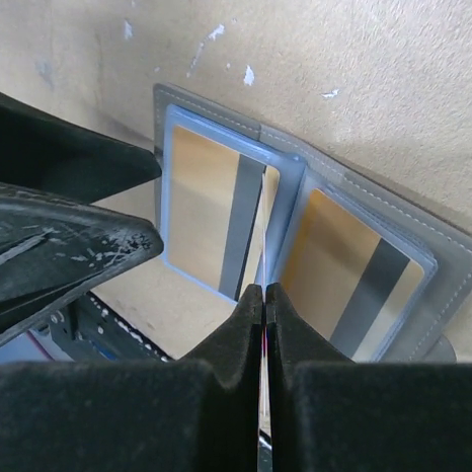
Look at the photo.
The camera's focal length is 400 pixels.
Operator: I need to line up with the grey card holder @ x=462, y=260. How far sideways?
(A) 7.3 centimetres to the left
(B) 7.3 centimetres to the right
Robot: (B)
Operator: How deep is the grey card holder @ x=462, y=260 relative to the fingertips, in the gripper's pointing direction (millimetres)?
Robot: 7 millimetres
